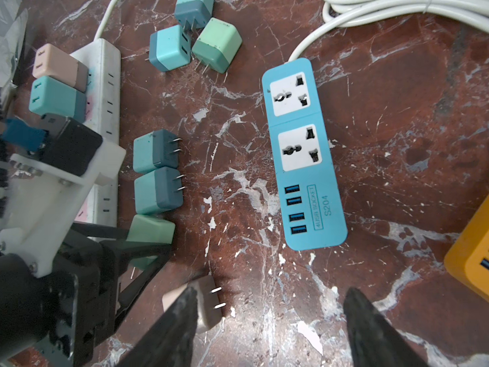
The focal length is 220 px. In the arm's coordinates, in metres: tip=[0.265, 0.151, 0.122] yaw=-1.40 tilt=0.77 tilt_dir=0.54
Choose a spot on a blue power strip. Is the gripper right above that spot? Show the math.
Blue power strip: pixel (314, 224)
Going straight down, the gripper lands at: (312, 262)
Error right in the picture ≈ 0.007 m
Error up in the picture ≈ 0.030 m
Picture right, in the arm's axes = (cos(yaw), sin(yaw)) = (cos(-1.40), sin(-1.40)) = (0.170, -0.985)
Picture up, in the arm's axes = (-sin(yaw), cos(yaw)) = (0.985, 0.170)
Move = error right × picture right + error up × picture up = 0.007 × (0.170, -0.985) + 0.030 × (0.985, 0.170) = (0.031, -0.002) m
Target = tip + move = (0.265, 0.151) + (0.031, -0.002) = (0.296, 0.149) m
Length of the move = √(0.031² + (-0.002)²) = 0.031 m
Lined up (within 0.02 m)? 0.031 ≥ 0.02, so no
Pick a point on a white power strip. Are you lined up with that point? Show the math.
White power strip: pixel (99, 55)
Going straight down, the gripper lands at: (312, 262)
Error right in the picture ≈ -0.283 m
Error up in the picture ≈ 0.249 m
Picture right, in the arm's axes = (cos(yaw), sin(yaw)) = (cos(-1.40), sin(-1.40)) = (0.170, -0.985)
Picture up, in the arm's axes = (-sin(yaw), cos(yaw)) = (0.985, 0.170)
Move = error right × picture right + error up × picture up = -0.283 × (0.170, -0.985) + 0.249 × (0.985, 0.170) = (0.197, 0.321) m
Target = tip + move = (0.265, 0.151) + (0.197, 0.321) = (0.462, 0.472) m
Length of the move = √(0.197² + 0.321²) = 0.377 m
Lined up (within 0.02 m)? 0.377 ≥ 0.02, so no
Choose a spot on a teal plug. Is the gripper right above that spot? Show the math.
Teal plug: pixel (55, 98)
Going straight down, the gripper lands at: (312, 262)
Error right in the picture ≈ -0.289 m
Error up in the picture ≈ 0.168 m
Picture right, in the arm's axes = (cos(yaw), sin(yaw)) = (cos(-1.40), sin(-1.40)) = (0.170, -0.985)
Picture up, in the arm's axes = (-sin(yaw), cos(yaw)) = (0.985, 0.170)
Move = error right × picture right + error up × picture up = -0.289 × (0.170, -0.985) + 0.168 × (0.985, 0.170) = (0.116, 0.313) m
Target = tip + move = (0.265, 0.151) + (0.116, 0.313) = (0.381, 0.464) m
Length of the move = √(0.116² + 0.313²) = 0.334 m
Lined up (within 0.02 m)? 0.334 ≥ 0.02, so no
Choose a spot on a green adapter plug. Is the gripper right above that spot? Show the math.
Green adapter plug: pixel (215, 47)
Going straight down, the gripper lands at: (312, 262)
Error right in the picture ≈ -0.094 m
Error up in the picture ≈ 0.212 m
Picture right, in the arm's axes = (cos(yaw), sin(yaw)) = (cos(-1.40), sin(-1.40)) = (0.170, -0.985)
Picture up, in the arm's axes = (-sin(yaw), cos(yaw)) = (0.985, 0.170)
Move = error right × picture right + error up × picture up = -0.094 × (0.170, -0.985) + 0.212 × (0.985, 0.170) = (0.193, 0.129) m
Target = tip + move = (0.265, 0.151) + (0.193, 0.129) = (0.458, 0.280) m
Length of the move = √(0.193² + 0.129²) = 0.232 m
Lined up (within 0.02 m)? 0.232 ≥ 0.02, so no
